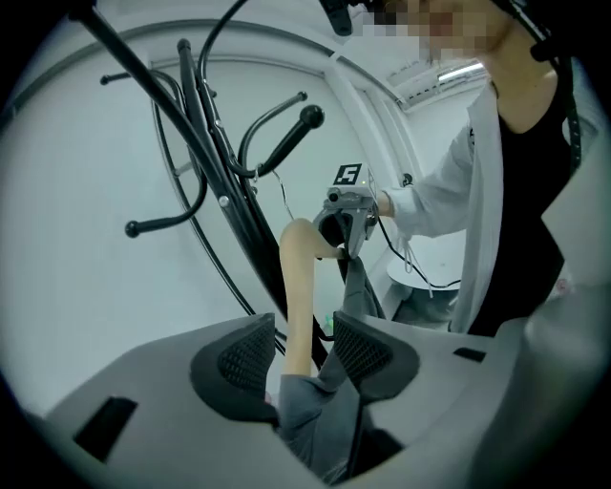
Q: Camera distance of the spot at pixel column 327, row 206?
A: Close to 28.5 cm.
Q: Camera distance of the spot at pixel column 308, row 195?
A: Close to 88.5 cm.
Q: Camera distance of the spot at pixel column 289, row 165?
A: Close to 80.5 cm.
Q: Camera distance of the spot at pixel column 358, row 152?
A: Close to 126.1 cm.
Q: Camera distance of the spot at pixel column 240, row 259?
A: Close to 63.7 cm.
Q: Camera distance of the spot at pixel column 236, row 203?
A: Close to 15.0 cm.
